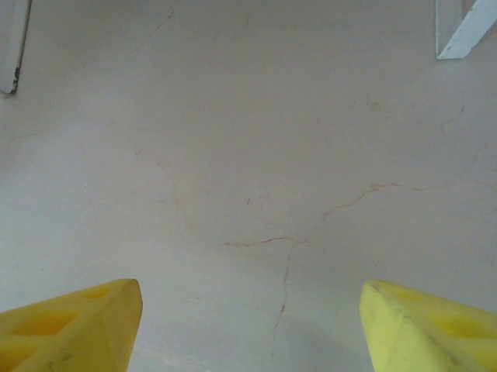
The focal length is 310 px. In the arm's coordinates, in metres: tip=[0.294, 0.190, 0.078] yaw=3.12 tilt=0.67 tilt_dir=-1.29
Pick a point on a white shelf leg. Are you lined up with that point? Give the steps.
White shelf leg: pixel (458, 34)
Where the gripper would land if lowered straight down: (279, 272)
Gap right in the picture ≈ 0.081 m
Gap up in the picture ≈ 0.105 m
Picture right, in the arm's axes = (cos(yaw), sin(yaw)) = (cos(3.12), sin(3.12)) = (-1.000, 0.022)
Picture up, in the arm's axes = (-sin(yaw), cos(yaw)) = (-0.022, -1.000)
Move = gap right × picture right + gap up × picture up = 0.081 × (-1.000, 0.022) + 0.105 × (-0.022, -1.000) = (-0.083, -0.103) m
New position = tip + move = (0.294, 0.190) + (-0.083, -0.103) = (0.211, 0.087) m
Distance to move = √((-0.083)² + (-0.103)²) = 0.132 m
Lined up (within 0.02 m)? 0.132 ≥ 0.02, so no
